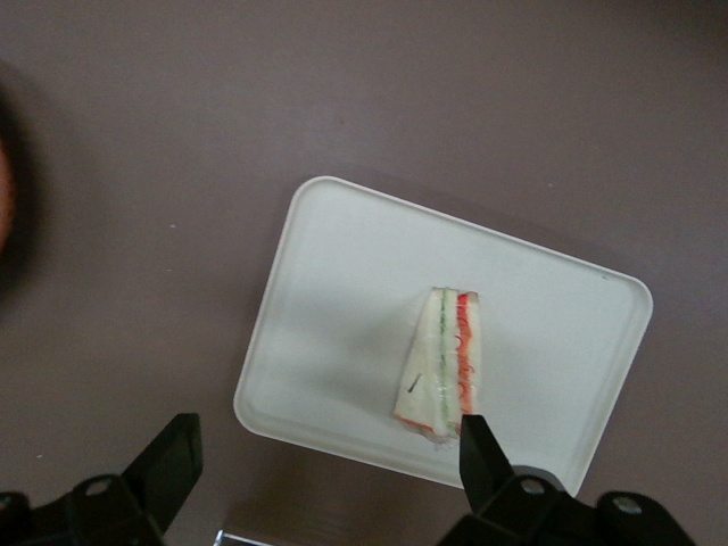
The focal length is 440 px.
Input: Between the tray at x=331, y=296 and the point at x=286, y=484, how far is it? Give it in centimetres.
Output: 20.8 cm
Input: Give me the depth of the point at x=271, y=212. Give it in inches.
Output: 16.7 in
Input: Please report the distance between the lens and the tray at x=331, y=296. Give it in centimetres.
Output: 43.6 cm
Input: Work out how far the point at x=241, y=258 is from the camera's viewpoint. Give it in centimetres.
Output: 42.8 cm
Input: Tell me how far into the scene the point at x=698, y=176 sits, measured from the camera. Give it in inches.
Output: 17.3 in
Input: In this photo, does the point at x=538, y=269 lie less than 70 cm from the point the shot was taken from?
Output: yep
